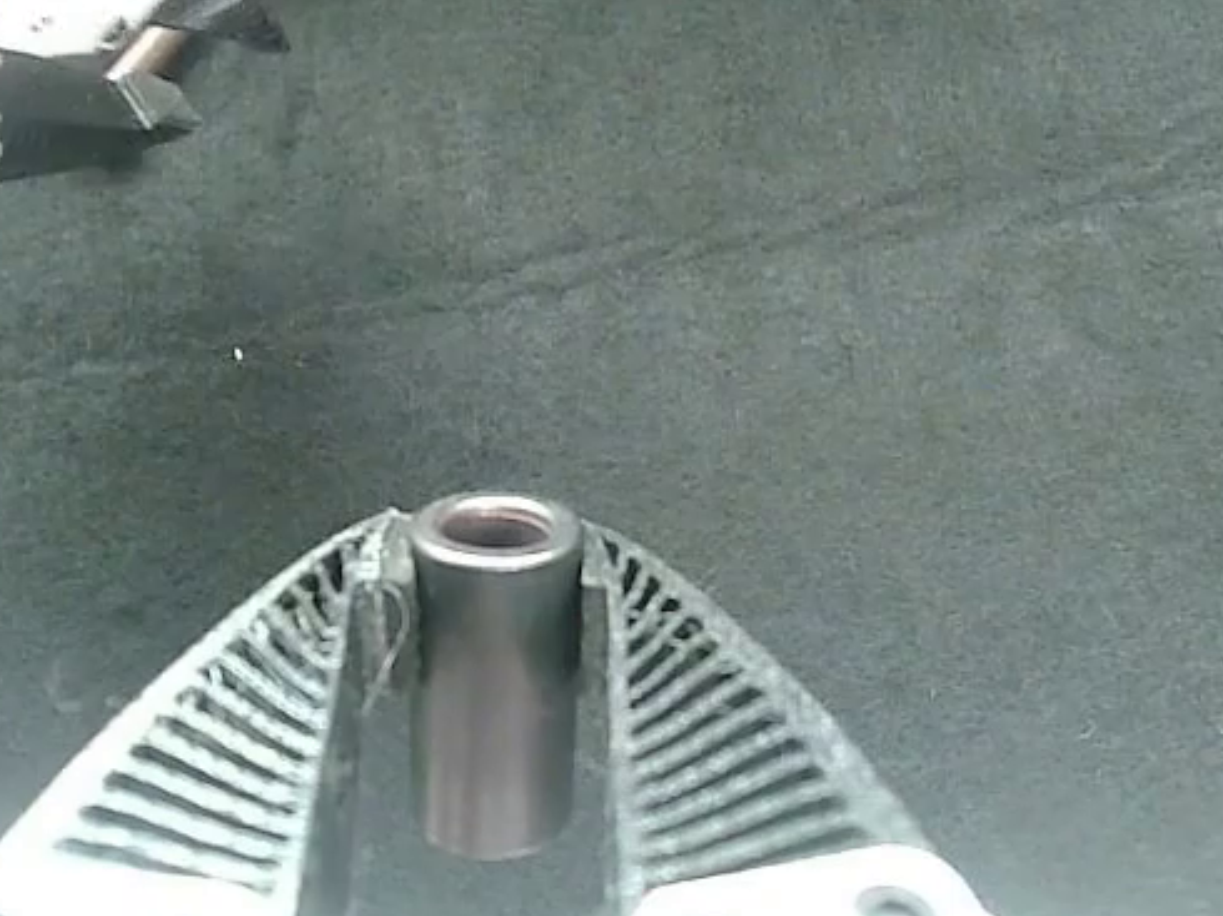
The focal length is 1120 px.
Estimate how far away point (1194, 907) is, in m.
0.206
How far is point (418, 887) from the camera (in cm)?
23.0
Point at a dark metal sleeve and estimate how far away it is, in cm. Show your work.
Pixel: (497, 552)
Endpoints: (496, 495), (496, 857)
Size in pixels = 857 − 495 = 362 px
Actual size ≈ 4.1 cm
Distance = focal length × actual size / size in pixels = 1120 × 4.1 / 362 = 12.7 cm
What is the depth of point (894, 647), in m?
0.228
